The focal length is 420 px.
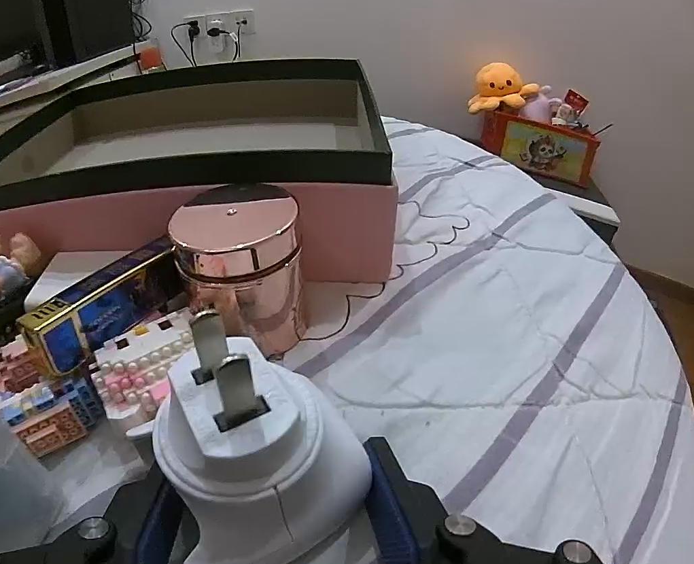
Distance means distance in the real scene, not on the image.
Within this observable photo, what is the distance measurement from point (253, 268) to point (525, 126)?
112.9cm

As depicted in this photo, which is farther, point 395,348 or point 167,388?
point 395,348

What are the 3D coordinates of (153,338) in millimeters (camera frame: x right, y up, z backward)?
(-60, -17, -120)

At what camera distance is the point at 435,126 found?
4.230ft

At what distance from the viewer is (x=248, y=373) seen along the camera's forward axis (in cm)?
7.9

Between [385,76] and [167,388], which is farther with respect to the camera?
[385,76]

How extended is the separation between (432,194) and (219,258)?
0.162 m

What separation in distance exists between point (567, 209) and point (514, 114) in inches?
36.45

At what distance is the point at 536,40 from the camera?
1.044 metres

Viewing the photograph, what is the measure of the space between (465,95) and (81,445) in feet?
4.456

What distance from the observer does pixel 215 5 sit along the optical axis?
43.94 inches

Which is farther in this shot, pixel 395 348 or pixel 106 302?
pixel 395 348

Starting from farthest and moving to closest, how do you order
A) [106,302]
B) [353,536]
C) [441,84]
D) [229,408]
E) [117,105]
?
[441,84]
[117,105]
[106,302]
[353,536]
[229,408]

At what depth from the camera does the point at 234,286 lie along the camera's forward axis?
12.9 cm

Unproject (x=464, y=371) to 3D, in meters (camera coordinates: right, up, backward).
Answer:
(0.043, -0.031, -0.146)

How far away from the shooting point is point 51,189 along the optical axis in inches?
5.92

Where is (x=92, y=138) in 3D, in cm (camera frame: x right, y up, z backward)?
(-24.1, 15.3, -34.5)

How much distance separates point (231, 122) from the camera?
1.139 ft

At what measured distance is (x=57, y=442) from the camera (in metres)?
0.104

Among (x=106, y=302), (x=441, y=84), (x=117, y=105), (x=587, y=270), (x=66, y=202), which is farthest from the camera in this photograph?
(x=441, y=84)

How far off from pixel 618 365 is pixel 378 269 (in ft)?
0.378

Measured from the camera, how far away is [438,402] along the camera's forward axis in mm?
135

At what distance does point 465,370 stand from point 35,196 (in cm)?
19.8
